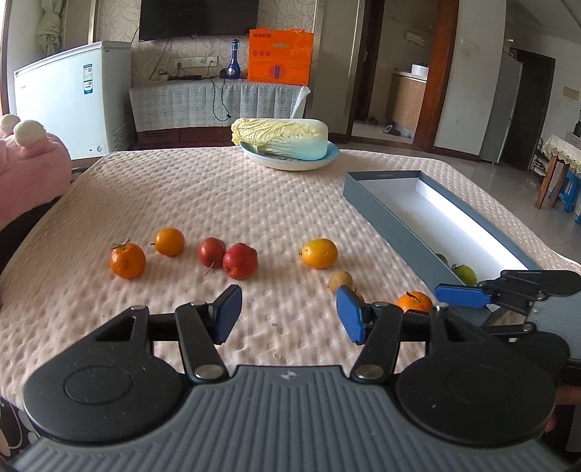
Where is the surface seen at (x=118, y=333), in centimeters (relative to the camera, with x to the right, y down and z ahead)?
(-5.7, 3.6, 7.3)

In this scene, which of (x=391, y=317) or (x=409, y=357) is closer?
(x=391, y=317)

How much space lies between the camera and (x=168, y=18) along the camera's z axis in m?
1.40

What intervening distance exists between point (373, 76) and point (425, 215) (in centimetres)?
338.5

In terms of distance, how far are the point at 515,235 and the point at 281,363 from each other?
498 mm

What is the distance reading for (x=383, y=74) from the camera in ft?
9.93

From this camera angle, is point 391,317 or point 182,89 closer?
point 391,317

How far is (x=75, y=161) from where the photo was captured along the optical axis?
1.624ft

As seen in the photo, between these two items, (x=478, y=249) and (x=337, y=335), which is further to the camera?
(x=478, y=249)

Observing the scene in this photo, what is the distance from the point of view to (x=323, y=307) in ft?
0.80

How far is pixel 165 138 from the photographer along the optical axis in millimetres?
1662

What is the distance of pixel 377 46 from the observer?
2791mm

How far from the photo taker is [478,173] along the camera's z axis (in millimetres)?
2323

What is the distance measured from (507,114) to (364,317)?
12.383 ft

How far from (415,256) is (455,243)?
0.390ft

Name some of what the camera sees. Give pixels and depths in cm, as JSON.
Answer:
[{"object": "yellow-orange citrus", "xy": [320, 253], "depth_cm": 27.5}, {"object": "napa cabbage", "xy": [281, 136], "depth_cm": 49.4}, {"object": "worktop", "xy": [218, 203], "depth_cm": 37.8}, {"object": "plate", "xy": [291, 163], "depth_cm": 46.6}]

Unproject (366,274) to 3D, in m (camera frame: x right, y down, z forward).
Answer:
(0.084, 0.051, 0.286)

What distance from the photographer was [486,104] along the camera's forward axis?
2219 mm
